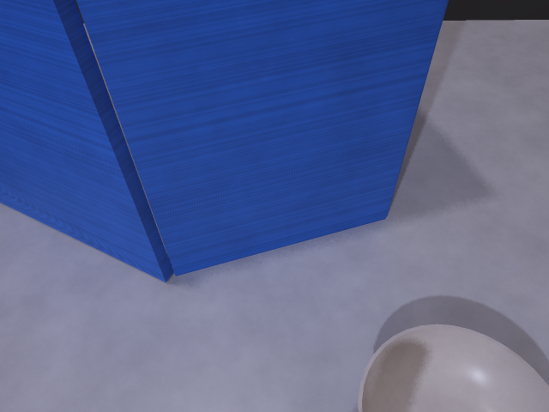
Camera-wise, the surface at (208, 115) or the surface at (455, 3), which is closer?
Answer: the surface at (208, 115)
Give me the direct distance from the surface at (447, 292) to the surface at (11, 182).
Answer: 49.0 cm
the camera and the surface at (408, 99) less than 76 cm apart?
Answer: yes
